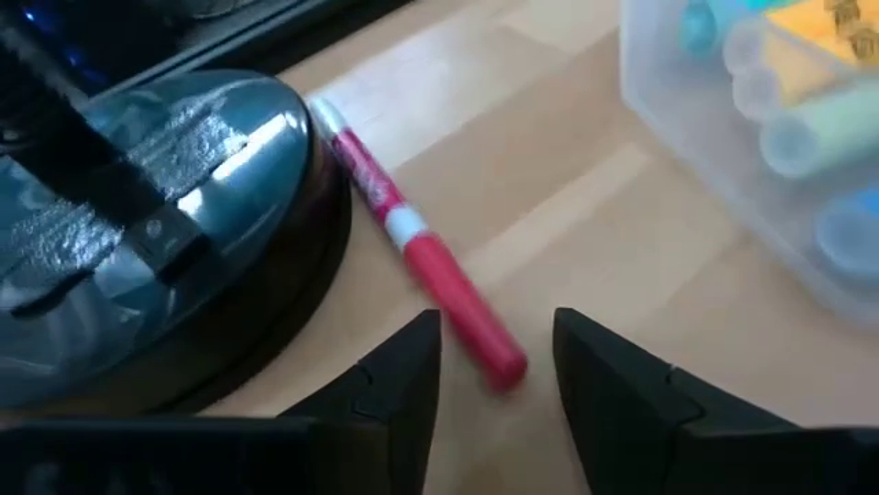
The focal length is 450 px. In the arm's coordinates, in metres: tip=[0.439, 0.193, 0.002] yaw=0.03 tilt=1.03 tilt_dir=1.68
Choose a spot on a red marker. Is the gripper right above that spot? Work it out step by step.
Red marker: at (486, 338)
Going straight down, the gripper lands at: (484, 329)
Gap right in the picture ≈ 0.000 m
Gap up in the picture ≈ -0.003 m
Picture right, in the arm's axes = (cos(yaw), sin(yaw)) = (cos(0.03), sin(0.03)) = (1.000, 0.030)
Picture up, in the arm's axes = (-sin(yaw), cos(yaw)) = (-0.030, 1.000)
Move = gap right × picture right + gap up × picture up = 0.000 × (1.000, 0.030) + (-0.003) × (-0.030, 1.000) = (0.000, -0.003) m
Target = tip + move = (0.439, 0.193) + (0.000, -0.003) = (0.439, 0.190) m
Length of the move = √(0.000² + (-0.003)²) = 0.003 m
Lined up (within 0.02 m)? 0.003 < 0.02, so yes
